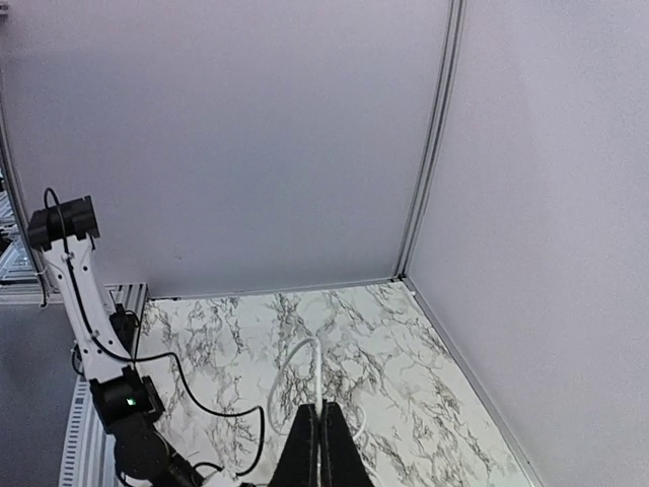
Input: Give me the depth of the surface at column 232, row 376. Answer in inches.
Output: 25.7 inches from the camera.
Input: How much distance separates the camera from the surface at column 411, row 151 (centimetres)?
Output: About 85.5 centimetres from the camera.
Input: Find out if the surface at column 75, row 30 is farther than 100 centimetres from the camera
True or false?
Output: False.
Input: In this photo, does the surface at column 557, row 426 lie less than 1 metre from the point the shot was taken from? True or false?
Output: True.
